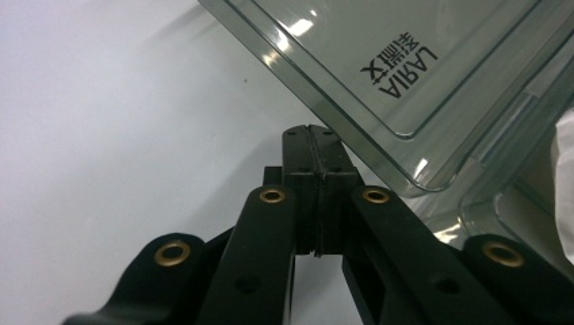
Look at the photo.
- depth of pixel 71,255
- 9.3 cm.
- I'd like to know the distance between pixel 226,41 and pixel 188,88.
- 2.8 cm.
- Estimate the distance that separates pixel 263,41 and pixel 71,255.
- 10.6 cm.
